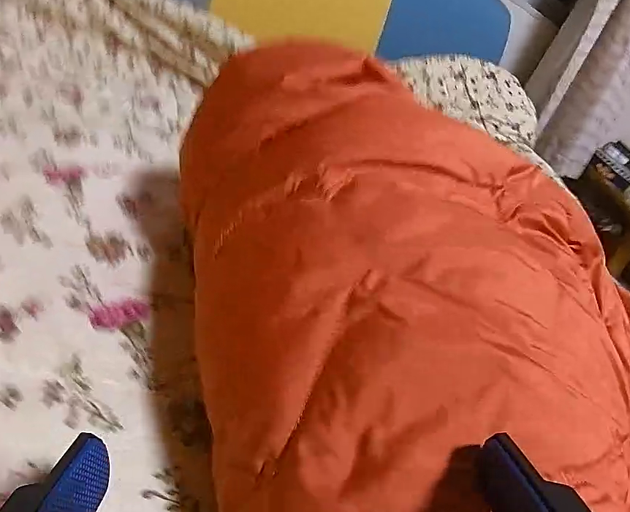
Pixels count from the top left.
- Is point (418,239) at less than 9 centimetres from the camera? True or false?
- False.
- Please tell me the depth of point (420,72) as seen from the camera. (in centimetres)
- Roughly 100.1 centimetres.
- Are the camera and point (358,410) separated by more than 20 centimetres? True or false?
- False.
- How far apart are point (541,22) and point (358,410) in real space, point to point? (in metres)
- Roughly 1.661 metres.
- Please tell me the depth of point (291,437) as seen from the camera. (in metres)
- Roughly 0.119 metres.
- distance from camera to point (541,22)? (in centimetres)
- Roughly 129.1 centimetres.
